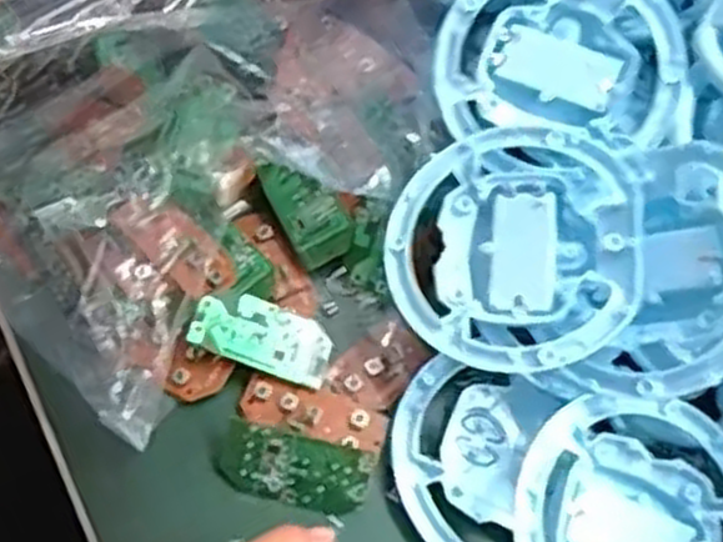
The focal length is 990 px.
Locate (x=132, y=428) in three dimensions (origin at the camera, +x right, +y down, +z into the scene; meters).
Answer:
(-0.094, 0.064, 0.406)

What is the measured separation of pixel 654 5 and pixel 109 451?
30.9 cm

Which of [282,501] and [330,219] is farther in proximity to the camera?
[330,219]

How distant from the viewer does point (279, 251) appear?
46.8 centimetres

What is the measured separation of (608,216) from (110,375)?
21.5 cm

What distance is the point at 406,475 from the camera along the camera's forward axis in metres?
0.43

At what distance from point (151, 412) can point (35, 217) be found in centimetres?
9.5

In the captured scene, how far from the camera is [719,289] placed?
1.329ft

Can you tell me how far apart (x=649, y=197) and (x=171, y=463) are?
22.7 cm

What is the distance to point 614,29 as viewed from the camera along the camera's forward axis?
0.46m

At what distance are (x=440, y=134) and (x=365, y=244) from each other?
61mm

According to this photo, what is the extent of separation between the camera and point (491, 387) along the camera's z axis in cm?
44.7

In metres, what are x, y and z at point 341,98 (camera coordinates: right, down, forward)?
(-0.010, -0.085, 0.486)

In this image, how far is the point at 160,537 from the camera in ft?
1.34

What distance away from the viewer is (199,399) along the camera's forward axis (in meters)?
0.43

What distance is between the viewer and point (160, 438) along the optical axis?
421 mm

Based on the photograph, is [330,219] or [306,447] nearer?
[306,447]

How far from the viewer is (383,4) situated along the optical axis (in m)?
0.46

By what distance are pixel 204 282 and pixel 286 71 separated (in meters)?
0.11

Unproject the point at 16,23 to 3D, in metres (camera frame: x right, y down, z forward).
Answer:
(-0.138, -0.099, 0.377)
